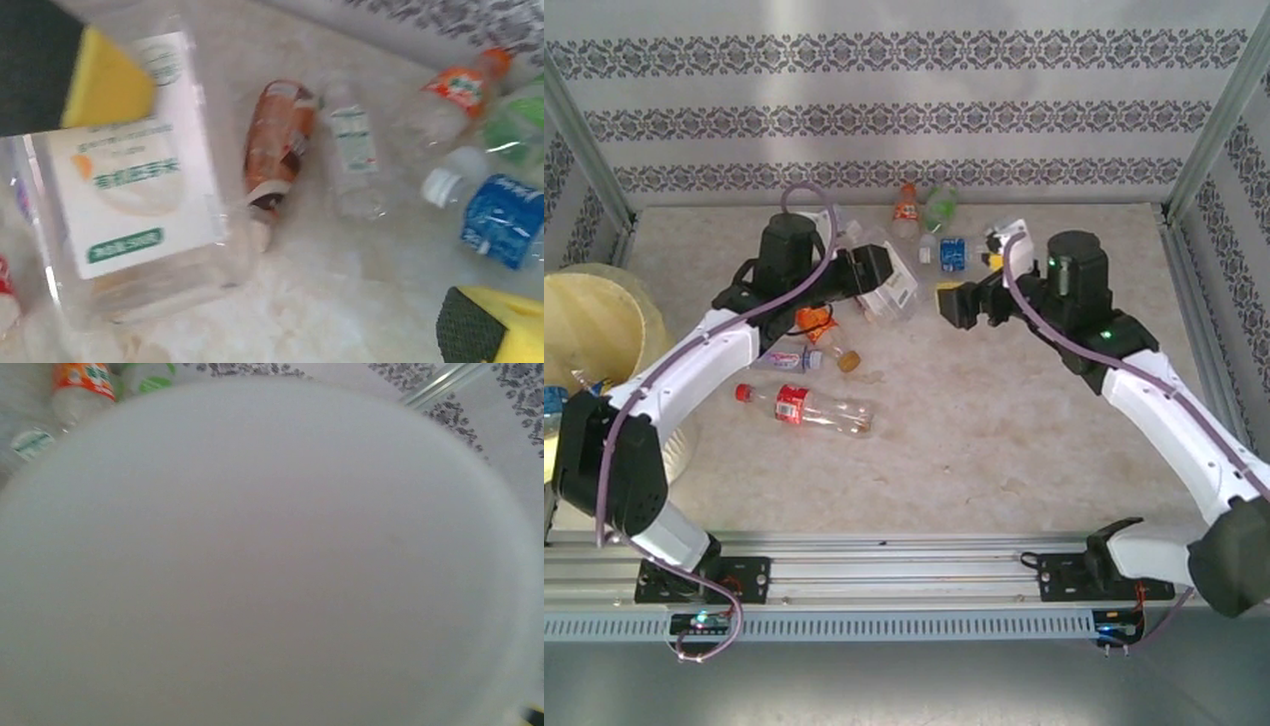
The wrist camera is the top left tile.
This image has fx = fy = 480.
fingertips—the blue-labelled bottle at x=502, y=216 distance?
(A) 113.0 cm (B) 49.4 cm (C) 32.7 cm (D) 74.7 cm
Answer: C
